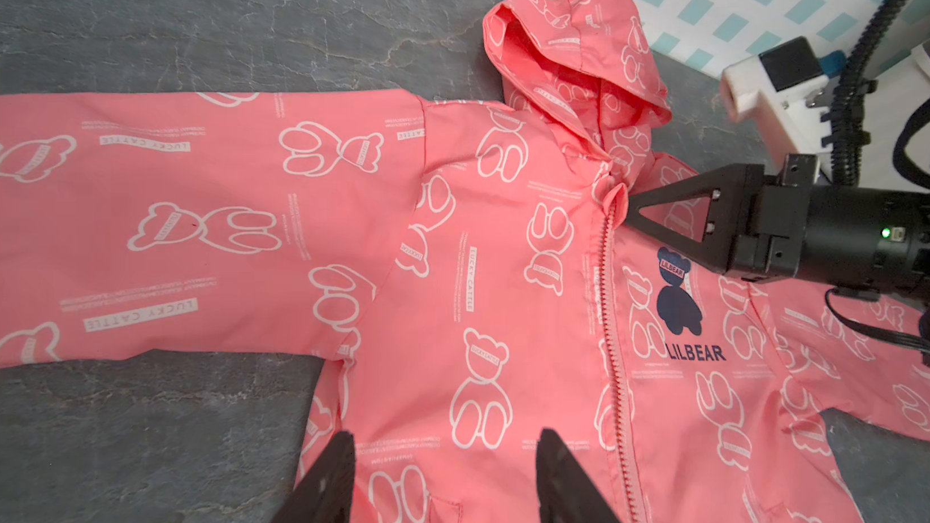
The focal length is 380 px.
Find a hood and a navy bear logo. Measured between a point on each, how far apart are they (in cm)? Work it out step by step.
Hood: pixel (566, 42), depth ≈ 32.5 cm
Navy bear logo: pixel (679, 310), depth ≈ 31.1 cm
Offset across the image ≈ 23.0 cm
Depth offset = 32.5 - 31.1 = 1.4 cm
Distance = √(offset across the image² + depth offset²) = √(23.0² + 1.4²) = 23.0 cm
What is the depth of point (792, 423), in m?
0.301
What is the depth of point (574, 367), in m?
0.259
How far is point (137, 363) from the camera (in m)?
0.186
